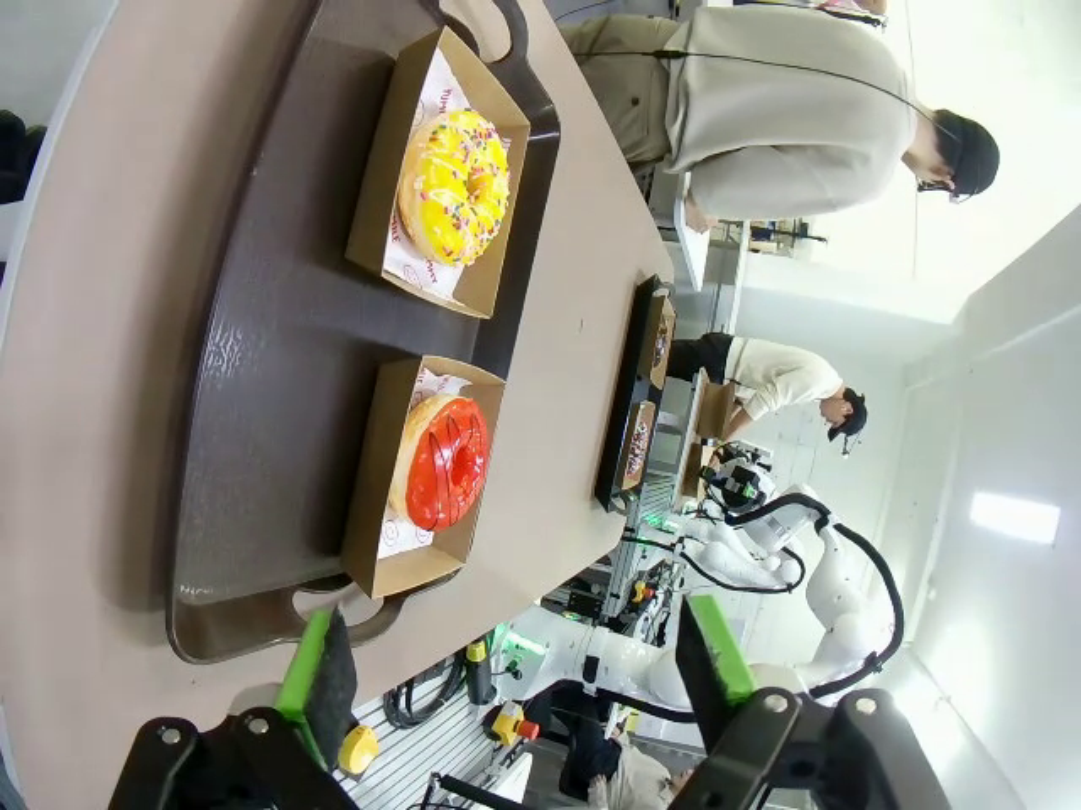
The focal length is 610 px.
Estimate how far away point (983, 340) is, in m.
2.978
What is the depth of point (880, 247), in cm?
370.0
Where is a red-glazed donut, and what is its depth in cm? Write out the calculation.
Pixel: (441, 468)
Endpoints: (425, 529), (458, 397)
Size in the image = sqrt((458 - 425)^2 + (529 - 397)^2) = 136 px
Physical size ≈ 9.1 cm
Depth = focal length * physical size / size in the image = 610 * 9.1 / 136 = 40.8 cm
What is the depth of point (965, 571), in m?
2.709
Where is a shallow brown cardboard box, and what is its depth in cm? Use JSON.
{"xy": [475, 294], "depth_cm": 40.7}
